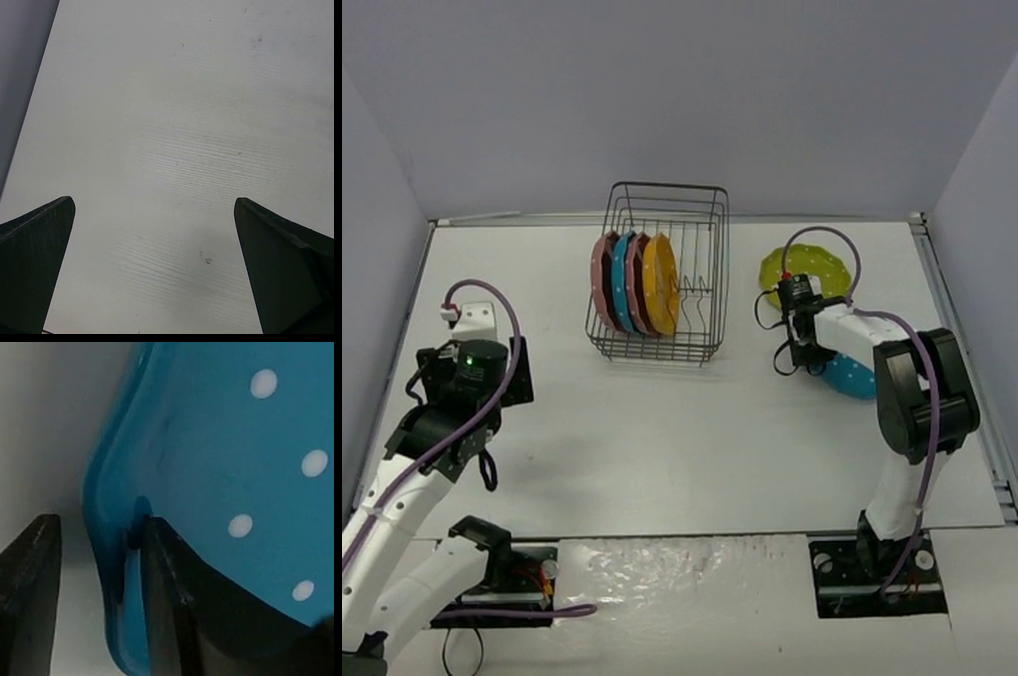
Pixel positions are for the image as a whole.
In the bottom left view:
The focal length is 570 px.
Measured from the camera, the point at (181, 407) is 142mm away.
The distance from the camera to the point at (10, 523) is 144mm.
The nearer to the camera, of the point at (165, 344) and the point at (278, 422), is the point at (165, 344).
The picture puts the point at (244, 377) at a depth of 144mm.
